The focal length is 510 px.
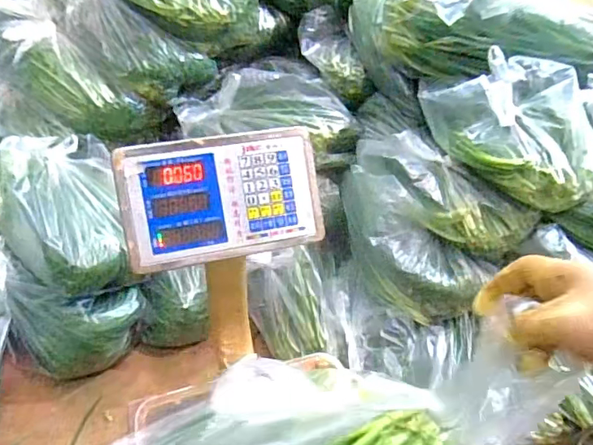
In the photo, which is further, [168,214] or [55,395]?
[55,395]

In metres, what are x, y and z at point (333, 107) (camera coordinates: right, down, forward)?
(0.081, -0.246, 1.098)

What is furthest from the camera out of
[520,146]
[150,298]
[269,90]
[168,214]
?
[269,90]

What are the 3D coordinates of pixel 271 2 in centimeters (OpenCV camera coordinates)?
(-6.5, -57.7, 134.9)

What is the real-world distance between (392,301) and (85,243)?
0.550 meters

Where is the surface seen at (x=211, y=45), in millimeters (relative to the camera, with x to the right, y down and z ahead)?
(-203, -424, 1240)

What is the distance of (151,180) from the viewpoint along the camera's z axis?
1.965ft

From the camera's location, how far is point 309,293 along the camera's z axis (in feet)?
3.081

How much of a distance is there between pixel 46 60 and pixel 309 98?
1.990 feet

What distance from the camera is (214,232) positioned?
620mm

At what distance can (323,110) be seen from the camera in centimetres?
109.6

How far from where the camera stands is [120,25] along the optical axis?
1.171 metres

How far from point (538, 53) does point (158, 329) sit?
85.8 centimetres

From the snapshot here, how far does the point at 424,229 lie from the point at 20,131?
97.8 centimetres

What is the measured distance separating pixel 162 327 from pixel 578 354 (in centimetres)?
81.8

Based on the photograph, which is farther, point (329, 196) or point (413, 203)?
point (329, 196)

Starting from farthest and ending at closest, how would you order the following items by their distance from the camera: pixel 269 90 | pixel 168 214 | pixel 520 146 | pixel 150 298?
pixel 269 90, pixel 150 298, pixel 520 146, pixel 168 214

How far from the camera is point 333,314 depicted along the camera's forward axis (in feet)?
3.062

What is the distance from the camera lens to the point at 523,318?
1.083 ft

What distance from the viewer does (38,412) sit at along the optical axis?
2.881 ft

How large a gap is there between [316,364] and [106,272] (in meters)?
0.414

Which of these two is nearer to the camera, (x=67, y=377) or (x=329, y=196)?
(x=67, y=377)

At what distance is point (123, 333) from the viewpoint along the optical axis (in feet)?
3.072
